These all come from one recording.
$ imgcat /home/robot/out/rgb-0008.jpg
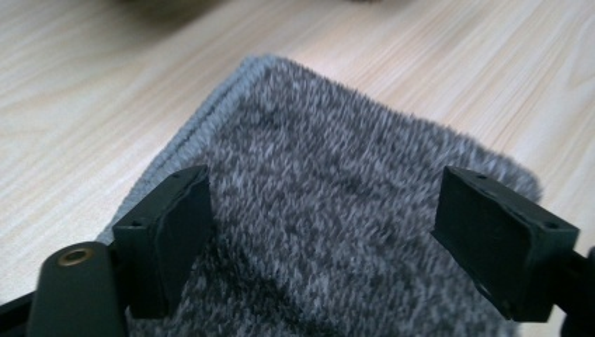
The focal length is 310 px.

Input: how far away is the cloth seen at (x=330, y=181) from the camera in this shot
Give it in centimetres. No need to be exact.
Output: about 12 centimetres
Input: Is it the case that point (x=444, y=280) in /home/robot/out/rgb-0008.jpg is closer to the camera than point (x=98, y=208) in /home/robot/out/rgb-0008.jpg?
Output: yes
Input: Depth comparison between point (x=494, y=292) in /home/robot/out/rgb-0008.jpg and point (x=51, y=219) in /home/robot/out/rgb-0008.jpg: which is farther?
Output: point (x=51, y=219) in /home/robot/out/rgb-0008.jpg
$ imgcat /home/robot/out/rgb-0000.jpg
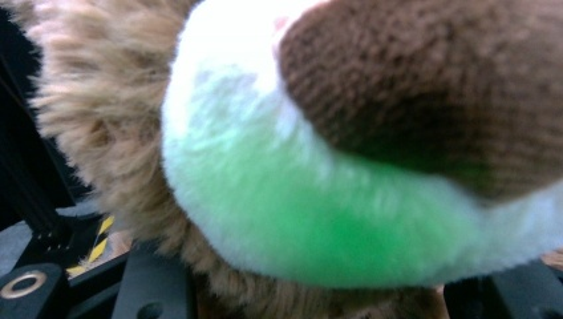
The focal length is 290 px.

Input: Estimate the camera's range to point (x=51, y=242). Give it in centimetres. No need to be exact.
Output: about 125 centimetres
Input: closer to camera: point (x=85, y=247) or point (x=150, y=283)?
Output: point (x=150, y=283)
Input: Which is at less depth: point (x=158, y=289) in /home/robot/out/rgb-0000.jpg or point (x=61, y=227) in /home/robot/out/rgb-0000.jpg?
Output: point (x=158, y=289) in /home/robot/out/rgb-0000.jpg
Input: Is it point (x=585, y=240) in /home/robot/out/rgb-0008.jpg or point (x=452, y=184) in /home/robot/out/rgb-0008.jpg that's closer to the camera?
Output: point (x=452, y=184) in /home/robot/out/rgb-0008.jpg
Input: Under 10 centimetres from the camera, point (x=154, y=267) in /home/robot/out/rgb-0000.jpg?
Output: yes
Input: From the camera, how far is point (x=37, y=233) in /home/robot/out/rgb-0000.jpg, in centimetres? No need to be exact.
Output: about 124 centimetres
